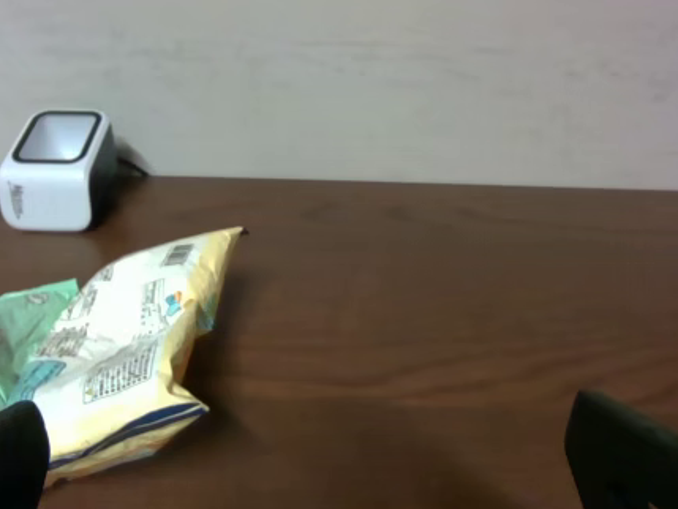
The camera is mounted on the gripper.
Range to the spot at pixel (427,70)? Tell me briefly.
Roughly 0.552 metres from the viewpoint.

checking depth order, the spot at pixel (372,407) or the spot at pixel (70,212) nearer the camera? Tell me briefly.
the spot at pixel (372,407)

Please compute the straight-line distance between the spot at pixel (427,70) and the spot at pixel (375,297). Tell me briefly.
Looks like 0.275 metres.

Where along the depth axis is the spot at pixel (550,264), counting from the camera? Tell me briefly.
0.476 metres or so.

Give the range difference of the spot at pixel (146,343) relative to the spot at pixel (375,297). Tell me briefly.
Around -0.138 metres, I think.

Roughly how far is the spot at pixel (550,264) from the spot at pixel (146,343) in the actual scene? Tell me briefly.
Approximately 0.358 metres.

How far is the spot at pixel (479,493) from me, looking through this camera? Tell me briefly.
The camera is 0.273 metres from the spot at pixel (479,493).

